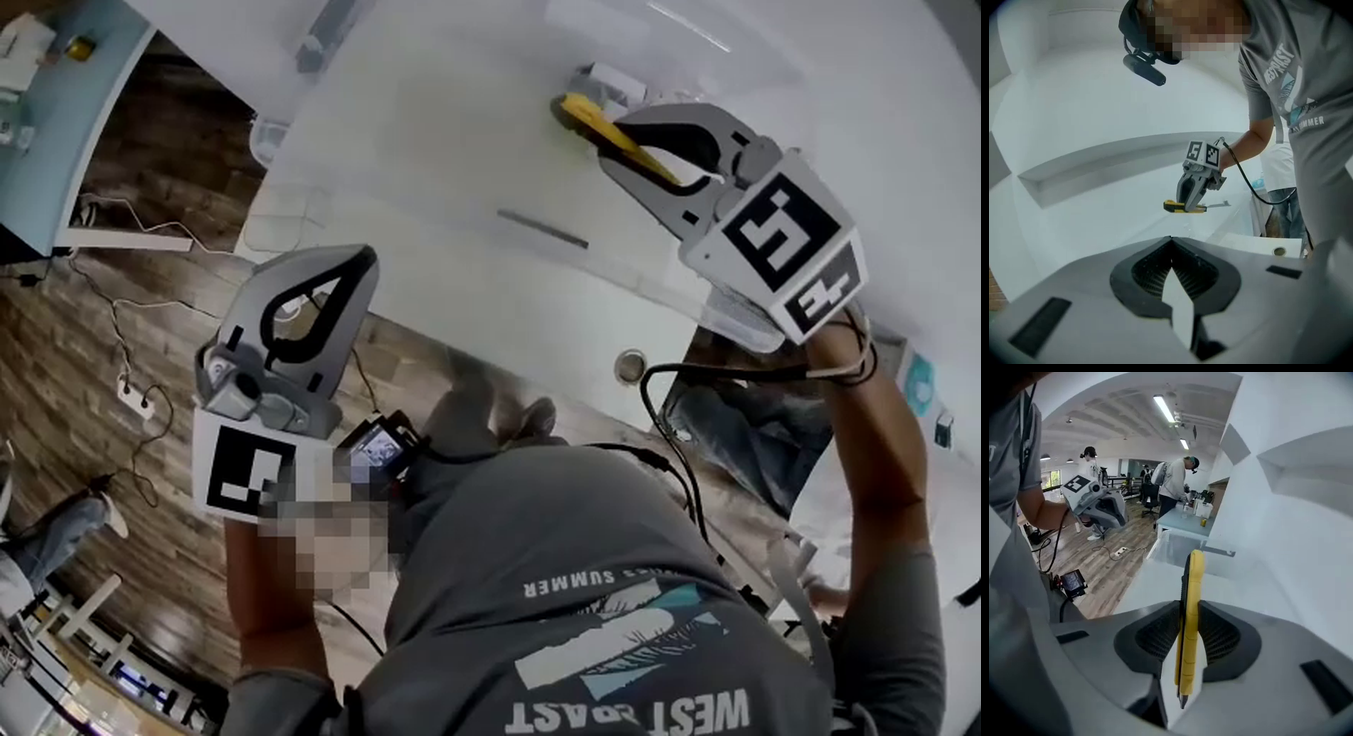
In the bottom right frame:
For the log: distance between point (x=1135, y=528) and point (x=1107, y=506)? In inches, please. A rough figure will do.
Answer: Estimated: 96 inches.
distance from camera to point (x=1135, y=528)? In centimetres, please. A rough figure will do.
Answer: About 250 centimetres.
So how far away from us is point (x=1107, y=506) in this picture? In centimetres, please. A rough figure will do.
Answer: Point (x=1107, y=506) sits about 22 centimetres away.
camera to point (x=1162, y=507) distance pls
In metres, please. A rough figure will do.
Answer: 1.70 metres from the camera.
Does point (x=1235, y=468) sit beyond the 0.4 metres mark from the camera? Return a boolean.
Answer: true
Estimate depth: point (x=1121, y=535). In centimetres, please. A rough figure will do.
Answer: Point (x=1121, y=535) sits about 218 centimetres away.
